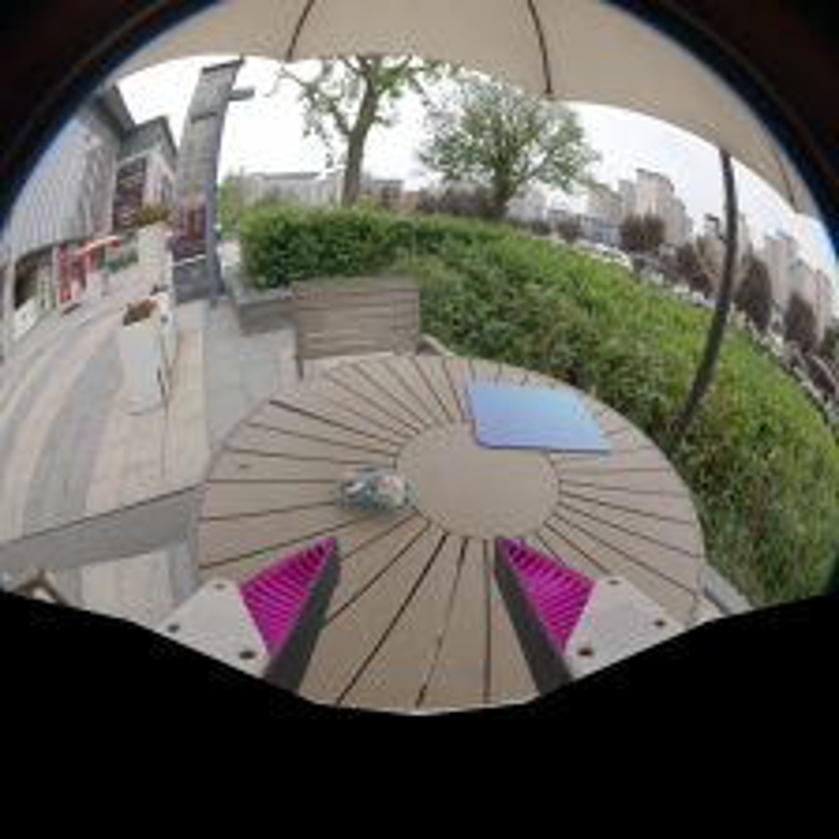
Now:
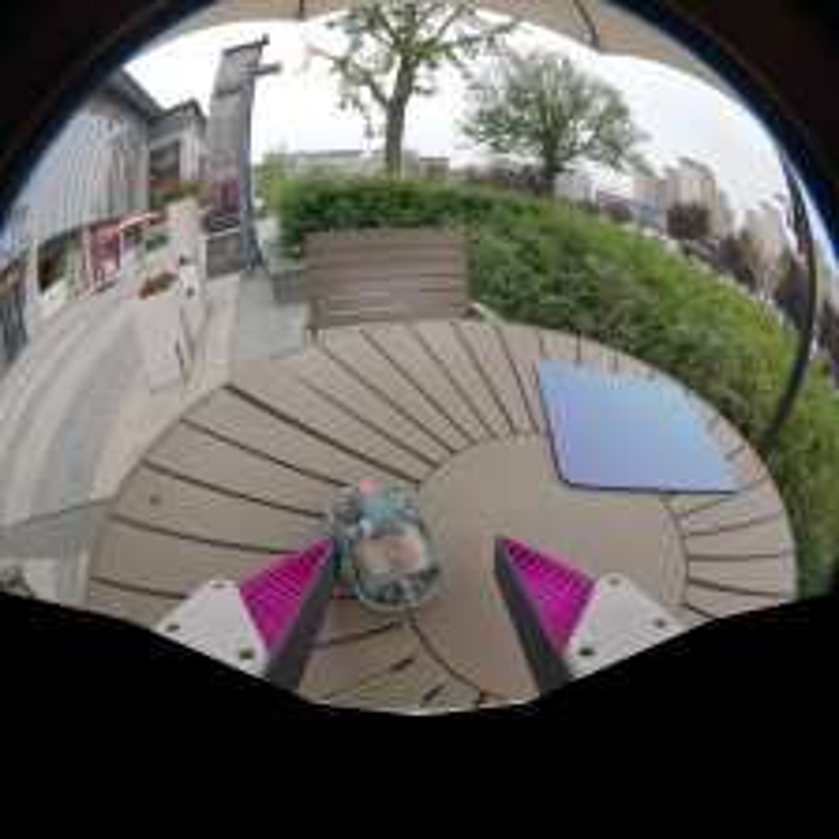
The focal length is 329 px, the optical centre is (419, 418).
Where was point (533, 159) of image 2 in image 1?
[485, 184]
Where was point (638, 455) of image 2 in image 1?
[529, 431]
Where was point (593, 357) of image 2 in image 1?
[510, 375]
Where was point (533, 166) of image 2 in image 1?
[485, 189]
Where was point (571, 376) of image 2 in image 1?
[490, 389]
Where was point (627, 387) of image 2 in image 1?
[531, 394]
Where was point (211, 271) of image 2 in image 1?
[179, 298]
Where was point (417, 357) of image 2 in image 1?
[391, 381]
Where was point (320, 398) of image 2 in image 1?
[336, 407]
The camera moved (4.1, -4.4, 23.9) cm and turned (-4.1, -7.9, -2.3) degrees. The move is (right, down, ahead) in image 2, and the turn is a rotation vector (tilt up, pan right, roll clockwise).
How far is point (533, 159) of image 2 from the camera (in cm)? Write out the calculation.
In image 1: (485, 184)
Lens distortion: too large to triangulate
Depth ≈ 415.3 cm
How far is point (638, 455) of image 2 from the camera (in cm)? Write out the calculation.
In image 1: (529, 431)
Lens distortion: too large to triangulate
Depth ≈ 28.2 cm
